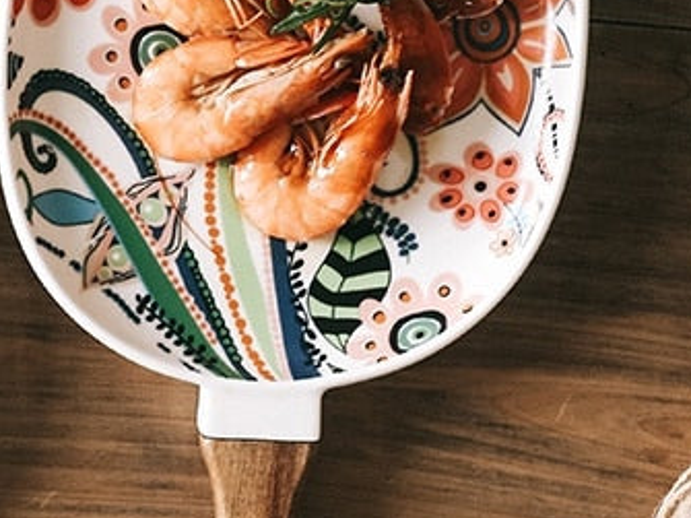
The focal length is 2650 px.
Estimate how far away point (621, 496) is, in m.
0.714
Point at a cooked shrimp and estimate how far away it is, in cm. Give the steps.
Pixel: (234, 89)
Endpoints: (135, 122), (372, 44)
Span in the image = √((372 − 135)² + (122 − 44)²) = 250 px
Real span ≈ 6.4 cm
Distance = focal length × real span / span in the image = 2650 × 6.4 / 250 = 67.8 cm
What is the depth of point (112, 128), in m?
0.696
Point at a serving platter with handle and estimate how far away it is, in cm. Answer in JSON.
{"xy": [75, 27], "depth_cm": 69.6}
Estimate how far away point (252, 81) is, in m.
0.674
